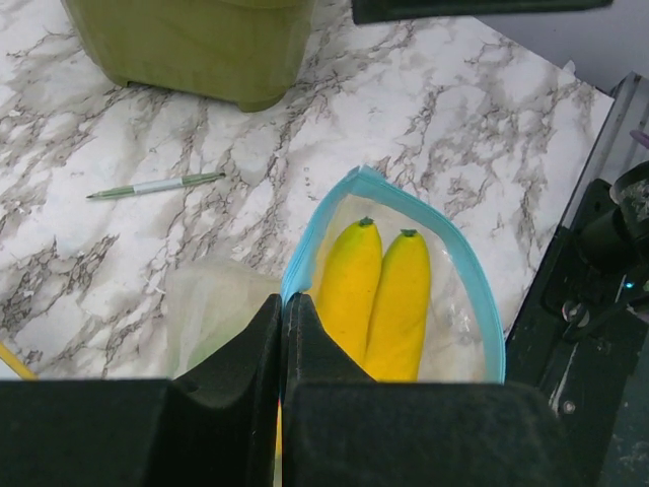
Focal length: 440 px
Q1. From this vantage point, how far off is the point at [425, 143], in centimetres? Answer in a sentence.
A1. From the lens, the point at [425, 143] is about 53.4 cm away.

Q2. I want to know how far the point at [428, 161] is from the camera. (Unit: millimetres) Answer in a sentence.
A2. The distance from the camera to the point at [428, 161] is 523 mm.

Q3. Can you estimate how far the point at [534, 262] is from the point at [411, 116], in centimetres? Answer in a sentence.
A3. The distance of the point at [411, 116] from the point at [534, 262] is about 22.4 cm.

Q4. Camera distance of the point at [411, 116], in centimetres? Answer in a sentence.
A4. The distance from the camera to the point at [411, 116] is 54.6 cm.

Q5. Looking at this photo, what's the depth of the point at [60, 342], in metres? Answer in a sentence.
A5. In camera coordinates, the point at [60, 342] has a depth of 0.372 m.

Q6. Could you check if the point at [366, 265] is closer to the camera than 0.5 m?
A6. Yep

